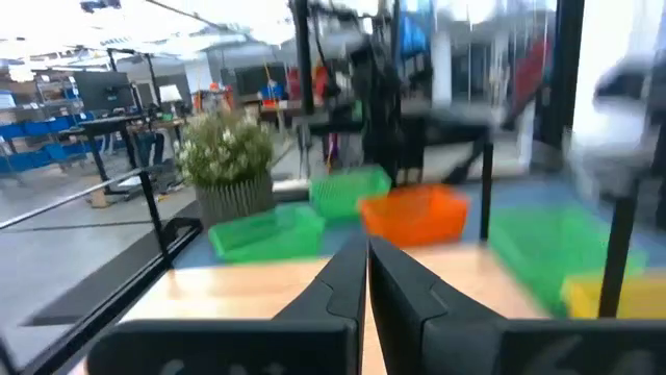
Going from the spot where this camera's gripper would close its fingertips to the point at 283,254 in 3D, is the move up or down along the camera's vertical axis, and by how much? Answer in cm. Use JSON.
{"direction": "down", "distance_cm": 7.6}

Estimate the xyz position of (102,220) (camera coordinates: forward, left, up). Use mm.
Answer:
(2780, 1942, -248)

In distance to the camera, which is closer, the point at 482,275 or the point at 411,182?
the point at 482,275

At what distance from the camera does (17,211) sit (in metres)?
2.850

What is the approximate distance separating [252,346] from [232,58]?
4448 mm

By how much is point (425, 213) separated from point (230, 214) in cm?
31.2

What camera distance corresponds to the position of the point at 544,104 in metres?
0.697

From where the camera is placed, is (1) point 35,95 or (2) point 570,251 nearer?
(2) point 570,251

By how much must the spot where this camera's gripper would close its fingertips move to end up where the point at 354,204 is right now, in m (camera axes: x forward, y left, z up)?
(0.559, -0.026, -0.009)

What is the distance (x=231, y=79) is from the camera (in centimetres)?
408.4

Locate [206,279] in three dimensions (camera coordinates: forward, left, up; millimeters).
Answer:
(387, 149, -103)

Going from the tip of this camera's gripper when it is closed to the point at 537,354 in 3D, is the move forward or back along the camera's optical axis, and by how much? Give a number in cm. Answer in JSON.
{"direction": "back", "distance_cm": 7.4}

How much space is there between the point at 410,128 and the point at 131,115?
3687 millimetres

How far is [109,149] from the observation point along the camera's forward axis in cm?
357.9

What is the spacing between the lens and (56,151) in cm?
369.1

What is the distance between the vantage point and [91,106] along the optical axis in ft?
10.998

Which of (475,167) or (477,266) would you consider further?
(475,167)

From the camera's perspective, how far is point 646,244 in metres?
0.394

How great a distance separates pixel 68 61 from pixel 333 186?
451.3 centimetres

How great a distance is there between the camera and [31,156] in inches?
142.73

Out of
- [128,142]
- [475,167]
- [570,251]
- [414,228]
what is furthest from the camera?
[128,142]

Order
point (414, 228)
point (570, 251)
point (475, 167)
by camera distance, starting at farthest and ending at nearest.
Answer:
point (475, 167)
point (414, 228)
point (570, 251)

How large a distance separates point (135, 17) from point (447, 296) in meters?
4.664

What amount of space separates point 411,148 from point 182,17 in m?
4.038

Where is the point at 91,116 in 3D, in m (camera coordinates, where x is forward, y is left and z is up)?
(3.373, 2.475, 0.751)

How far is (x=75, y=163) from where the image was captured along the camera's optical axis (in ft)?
12.599

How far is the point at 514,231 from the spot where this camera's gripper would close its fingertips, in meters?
0.422
